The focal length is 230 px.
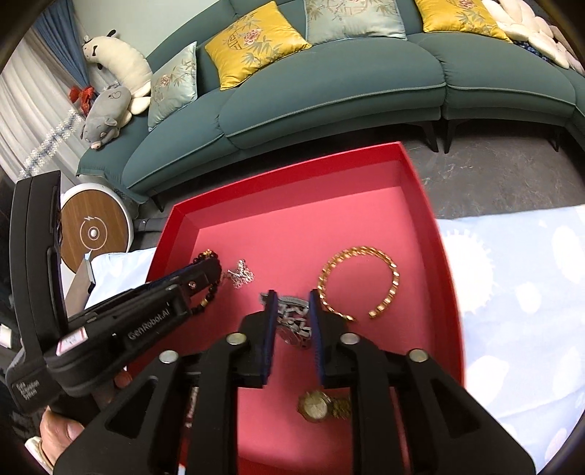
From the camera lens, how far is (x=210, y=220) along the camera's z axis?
9.76 inches

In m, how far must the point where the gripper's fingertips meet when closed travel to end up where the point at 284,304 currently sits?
0.034

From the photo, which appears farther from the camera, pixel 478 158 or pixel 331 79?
pixel 478 158

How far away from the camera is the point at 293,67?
1.902 feet

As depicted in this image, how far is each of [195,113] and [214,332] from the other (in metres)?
0.846

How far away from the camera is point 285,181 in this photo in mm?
196

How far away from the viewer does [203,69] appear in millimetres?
866

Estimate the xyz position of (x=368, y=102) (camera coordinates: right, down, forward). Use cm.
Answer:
(20.2, -35.9, 49.9)

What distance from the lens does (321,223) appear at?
0.651ft

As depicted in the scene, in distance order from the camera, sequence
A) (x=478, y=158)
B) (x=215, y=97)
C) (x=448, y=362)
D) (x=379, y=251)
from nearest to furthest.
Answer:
(x=448, y=362) → (x=379, y=251) → (x=478, y=158) → (x=215, y=97)

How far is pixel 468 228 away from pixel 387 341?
108mm

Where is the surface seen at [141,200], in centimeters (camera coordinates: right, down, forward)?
(-85.0, -20.7, 104.5)

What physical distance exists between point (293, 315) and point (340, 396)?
66 mm

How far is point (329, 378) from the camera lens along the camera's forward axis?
0.065 meters

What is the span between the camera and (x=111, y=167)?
860 millimetres

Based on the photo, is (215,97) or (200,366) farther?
(215,97)

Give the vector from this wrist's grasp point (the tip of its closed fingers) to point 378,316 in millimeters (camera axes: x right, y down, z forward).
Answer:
(57, 17, 9)

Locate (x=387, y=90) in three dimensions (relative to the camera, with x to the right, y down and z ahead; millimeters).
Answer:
(245, -382, 456)

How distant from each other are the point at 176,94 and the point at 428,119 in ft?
3.614

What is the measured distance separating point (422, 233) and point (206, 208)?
208 mm

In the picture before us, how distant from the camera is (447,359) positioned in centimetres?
8.5

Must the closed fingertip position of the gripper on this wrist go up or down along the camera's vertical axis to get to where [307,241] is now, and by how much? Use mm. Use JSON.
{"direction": "up", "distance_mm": 32}

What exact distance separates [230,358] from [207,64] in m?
1.284

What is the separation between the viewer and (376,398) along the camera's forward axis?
0.048m

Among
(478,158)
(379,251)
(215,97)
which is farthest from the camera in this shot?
(215,97)

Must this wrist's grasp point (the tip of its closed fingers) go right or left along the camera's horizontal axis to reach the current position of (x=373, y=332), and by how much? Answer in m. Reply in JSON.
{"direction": "right", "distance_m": 0.053}

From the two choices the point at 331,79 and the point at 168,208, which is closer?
the point at 331,79
